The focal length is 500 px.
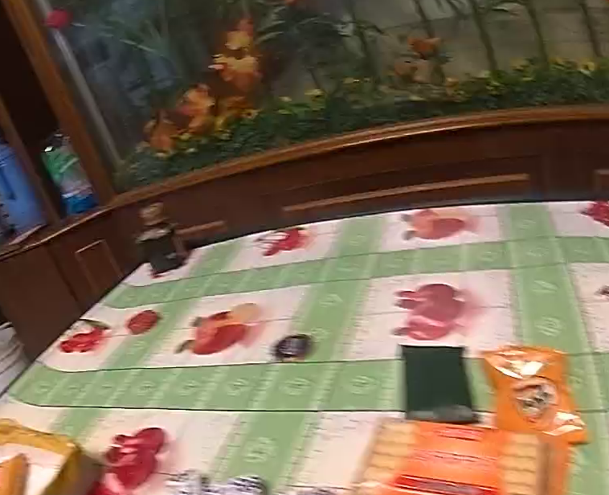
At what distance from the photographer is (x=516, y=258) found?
0.46 meters

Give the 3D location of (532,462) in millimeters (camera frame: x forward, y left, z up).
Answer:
(223, -125, -101)

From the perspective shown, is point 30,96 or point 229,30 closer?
point 229,30

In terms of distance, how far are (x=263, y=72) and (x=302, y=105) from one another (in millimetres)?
138

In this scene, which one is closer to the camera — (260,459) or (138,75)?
(260,459)

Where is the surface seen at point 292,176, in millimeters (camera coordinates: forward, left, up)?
(1332, 26, 192)

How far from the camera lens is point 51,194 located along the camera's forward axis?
60.87 inches

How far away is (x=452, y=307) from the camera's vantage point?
41.3cm

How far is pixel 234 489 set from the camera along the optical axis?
0.859ft

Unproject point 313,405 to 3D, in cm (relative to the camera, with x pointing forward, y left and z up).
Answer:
(34.1, -0.8, -11.1)

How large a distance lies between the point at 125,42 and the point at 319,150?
0.67 metres

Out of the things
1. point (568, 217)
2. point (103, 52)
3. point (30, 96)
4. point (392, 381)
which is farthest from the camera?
point (30, 96)

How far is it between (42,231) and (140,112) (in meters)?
0.53

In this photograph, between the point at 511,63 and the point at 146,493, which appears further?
the point at 511,63

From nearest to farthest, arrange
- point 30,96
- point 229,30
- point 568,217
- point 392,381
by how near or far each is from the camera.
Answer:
point 392,381, point 568,217, point 229,30, point 30,96

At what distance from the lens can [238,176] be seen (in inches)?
53.75

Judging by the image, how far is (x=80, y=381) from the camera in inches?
18.30

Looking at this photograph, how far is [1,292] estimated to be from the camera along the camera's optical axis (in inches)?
62.52

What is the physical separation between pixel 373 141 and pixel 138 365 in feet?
3.06

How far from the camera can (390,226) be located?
60.3 cm

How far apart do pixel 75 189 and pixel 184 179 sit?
16.53 inches

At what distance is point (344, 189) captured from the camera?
1.32 metres

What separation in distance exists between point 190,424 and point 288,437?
0.09 metres
